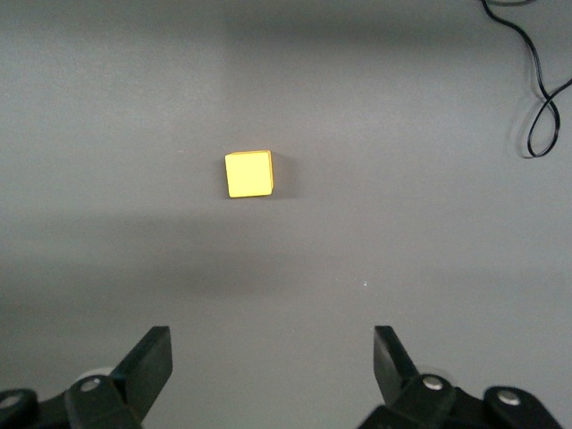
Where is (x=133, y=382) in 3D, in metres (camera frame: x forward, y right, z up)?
(0.117, -0.053, -0.057)

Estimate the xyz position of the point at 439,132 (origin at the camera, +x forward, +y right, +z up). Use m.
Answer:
(0.444, 0.195, 0.107)

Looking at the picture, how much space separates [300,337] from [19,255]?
1.369ft

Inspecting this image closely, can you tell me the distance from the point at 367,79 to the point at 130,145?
1.036 ft

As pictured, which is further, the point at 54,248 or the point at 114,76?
the point at 54,248

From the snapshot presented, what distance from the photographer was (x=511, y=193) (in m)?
0.462

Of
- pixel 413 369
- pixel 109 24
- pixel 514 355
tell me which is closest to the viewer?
pixel 413 369

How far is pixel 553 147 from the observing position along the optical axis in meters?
0.448

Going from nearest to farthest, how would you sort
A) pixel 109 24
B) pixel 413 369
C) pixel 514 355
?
pixel 413 369 < pixel 109 24 < pixel 514 355

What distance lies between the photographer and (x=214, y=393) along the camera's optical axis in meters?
0.532

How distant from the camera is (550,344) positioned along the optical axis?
51.3 cm

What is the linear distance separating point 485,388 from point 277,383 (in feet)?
1.056

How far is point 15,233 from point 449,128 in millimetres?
602

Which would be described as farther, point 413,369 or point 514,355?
point 514,355

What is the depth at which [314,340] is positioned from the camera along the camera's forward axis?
0.511 meters

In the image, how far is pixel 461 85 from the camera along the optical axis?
432 mm

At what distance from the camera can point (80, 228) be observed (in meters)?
0.473

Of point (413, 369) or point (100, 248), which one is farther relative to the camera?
point (100, 248)

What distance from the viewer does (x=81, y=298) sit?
49.7cm

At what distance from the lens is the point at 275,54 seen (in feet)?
1.392

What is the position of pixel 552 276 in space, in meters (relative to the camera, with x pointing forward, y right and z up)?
(0.488, 0.377, -0.087)

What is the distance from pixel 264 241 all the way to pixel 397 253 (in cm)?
18.6

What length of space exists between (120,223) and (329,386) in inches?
15.38
